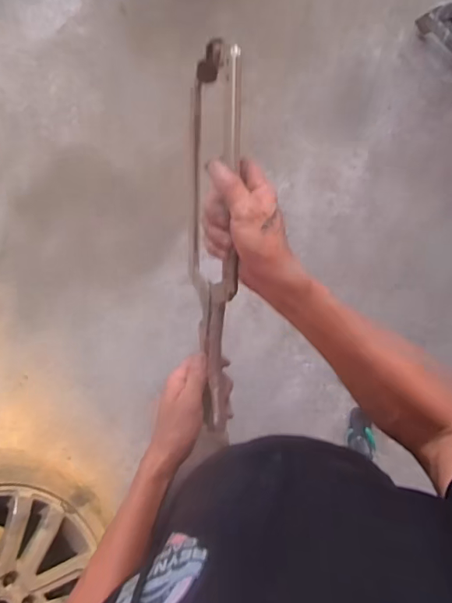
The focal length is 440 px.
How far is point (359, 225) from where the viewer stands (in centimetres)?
152.8

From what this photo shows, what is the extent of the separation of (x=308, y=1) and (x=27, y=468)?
1972 mm

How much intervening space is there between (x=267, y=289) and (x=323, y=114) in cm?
146.7

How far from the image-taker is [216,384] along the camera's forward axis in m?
0.509

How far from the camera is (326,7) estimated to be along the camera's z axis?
5.816ft

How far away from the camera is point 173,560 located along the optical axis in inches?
12.15

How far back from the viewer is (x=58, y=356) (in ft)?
4.859

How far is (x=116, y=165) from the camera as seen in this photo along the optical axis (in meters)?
1.620

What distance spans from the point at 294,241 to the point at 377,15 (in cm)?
96.9

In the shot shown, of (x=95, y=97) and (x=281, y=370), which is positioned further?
(x=95, y=97)

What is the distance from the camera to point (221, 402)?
20.08 inches

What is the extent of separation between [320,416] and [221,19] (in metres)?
1.567

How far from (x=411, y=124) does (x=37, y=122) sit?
1.405 meters

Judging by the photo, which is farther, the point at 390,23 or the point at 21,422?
the point at 390,23

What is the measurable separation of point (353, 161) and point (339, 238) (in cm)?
30.5

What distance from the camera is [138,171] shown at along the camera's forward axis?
1618 mm

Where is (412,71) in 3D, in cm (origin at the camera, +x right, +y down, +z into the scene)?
(71.3, -87.8, 168.2)

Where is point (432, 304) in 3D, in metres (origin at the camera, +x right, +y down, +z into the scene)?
(0.707, 0.011, 1.505)

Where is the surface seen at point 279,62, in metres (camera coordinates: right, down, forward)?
(0.209, -0.938, 1.722)

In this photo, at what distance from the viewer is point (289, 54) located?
173.0 cm

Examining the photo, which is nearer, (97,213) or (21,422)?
(21,422)
